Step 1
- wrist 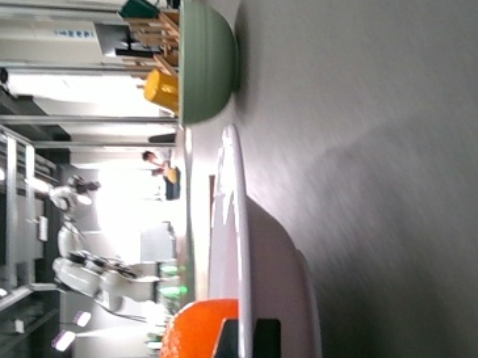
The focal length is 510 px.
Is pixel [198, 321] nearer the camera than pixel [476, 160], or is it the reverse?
pixel [476, 160]
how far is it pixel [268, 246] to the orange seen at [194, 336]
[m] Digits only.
0.040
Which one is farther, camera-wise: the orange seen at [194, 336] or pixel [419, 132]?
orange seen at [194, 336]
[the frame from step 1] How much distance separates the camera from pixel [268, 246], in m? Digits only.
0.177
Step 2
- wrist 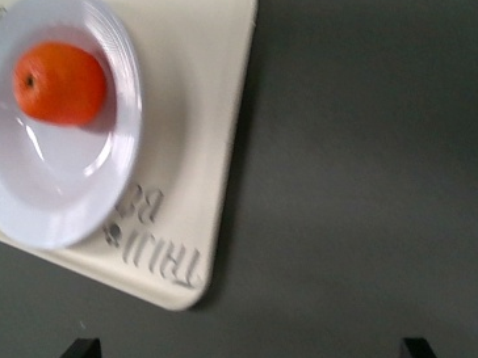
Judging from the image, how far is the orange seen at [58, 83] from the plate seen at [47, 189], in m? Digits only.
0.120
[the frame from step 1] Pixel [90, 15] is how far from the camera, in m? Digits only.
1.467
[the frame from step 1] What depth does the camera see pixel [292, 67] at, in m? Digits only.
0.295
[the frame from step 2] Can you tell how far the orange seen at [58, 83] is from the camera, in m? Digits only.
0.408
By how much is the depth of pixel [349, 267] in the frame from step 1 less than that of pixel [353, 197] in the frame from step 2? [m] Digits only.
0.130
